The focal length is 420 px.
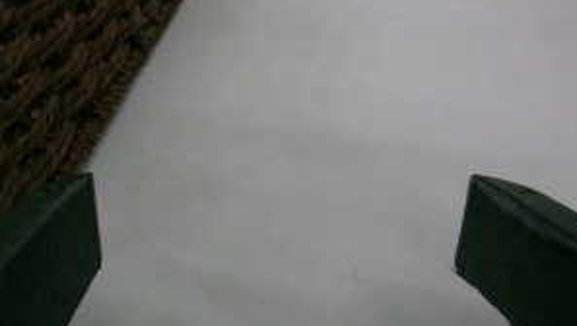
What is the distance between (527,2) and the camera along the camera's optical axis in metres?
0.21

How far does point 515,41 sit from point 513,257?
0.14m

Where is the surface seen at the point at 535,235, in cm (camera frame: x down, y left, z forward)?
(1.2, -4.1, 7.5)

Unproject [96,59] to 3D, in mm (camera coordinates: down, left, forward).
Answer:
(-36, 66, 138)

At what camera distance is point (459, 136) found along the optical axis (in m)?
0.15

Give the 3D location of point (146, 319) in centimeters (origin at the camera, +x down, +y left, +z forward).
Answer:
(4.1, 3.7, 10.7)

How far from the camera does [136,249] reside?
0.392ft

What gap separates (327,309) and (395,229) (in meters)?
0.03

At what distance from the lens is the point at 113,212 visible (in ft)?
0.42

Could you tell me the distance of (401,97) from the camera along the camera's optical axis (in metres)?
0.17

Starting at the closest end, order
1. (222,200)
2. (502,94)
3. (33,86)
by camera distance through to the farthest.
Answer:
(33,86) < (222,200) < (502,94)

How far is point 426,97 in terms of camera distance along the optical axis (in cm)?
16.6

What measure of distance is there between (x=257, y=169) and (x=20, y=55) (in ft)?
0.25

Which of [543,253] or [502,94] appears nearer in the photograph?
[543,253]

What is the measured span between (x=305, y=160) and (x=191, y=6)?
0.11 metres

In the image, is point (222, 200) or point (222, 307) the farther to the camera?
point (222, 200)

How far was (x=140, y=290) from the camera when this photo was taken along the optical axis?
112 millimetres

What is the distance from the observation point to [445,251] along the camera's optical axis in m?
0.12

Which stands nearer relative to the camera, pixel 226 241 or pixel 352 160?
pixel 226 241

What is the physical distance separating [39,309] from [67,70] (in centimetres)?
8.5

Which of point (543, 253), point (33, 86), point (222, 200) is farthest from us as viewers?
point (222, 200)

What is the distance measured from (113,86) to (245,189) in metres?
0.06

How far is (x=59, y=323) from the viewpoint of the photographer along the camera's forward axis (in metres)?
0.07
